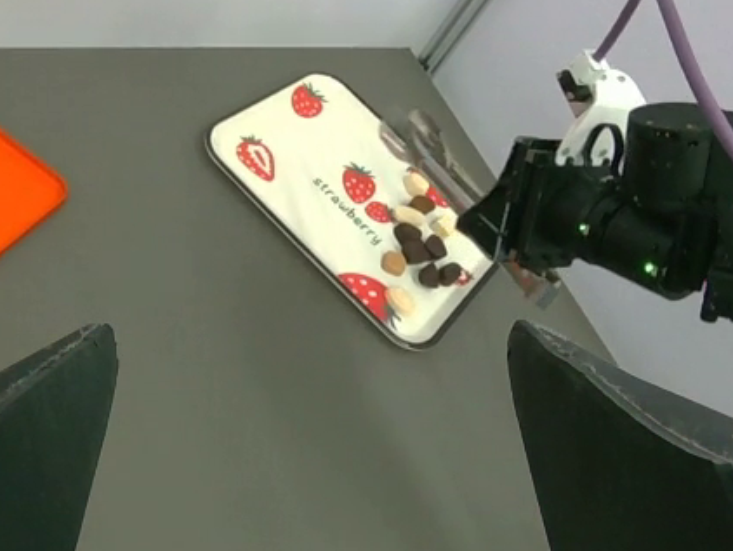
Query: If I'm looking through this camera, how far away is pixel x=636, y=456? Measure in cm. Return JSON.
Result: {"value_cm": 9}
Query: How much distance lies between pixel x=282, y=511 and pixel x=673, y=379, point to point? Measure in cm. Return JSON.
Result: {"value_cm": 57}
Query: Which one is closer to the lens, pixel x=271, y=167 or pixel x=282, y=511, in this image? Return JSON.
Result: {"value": "pixel x=282, y=511"}
